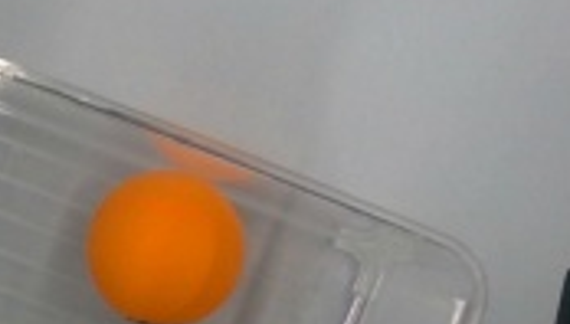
Work out how far the point at <96, 296> is from the camera's viewpoint. (Unit: mm) Don't use digits.
Answer: Two hundred four millimetres
Give the 3D distance separating the point at <538, 86> and the point at <545, 263>. (Unit: mm) Don't use digits.
Answer: Fifty millimetres
What's the as-the-crow-flies distance from the point at <86, 24> to the point at <109, 152>? (Unit: mm) Don't use digits.
Answer: Thirty-nine millimetres
How much distance separates the camera from the point at <83, 152>? (Unit: mm) Don't use digits.
Answer: Two hundred seven millimetres
Estimate the distance from the camera to the point at <499, 50>. (Unit: mm) Don't use digits.
Answer: Two hundred twenty-two millimetres
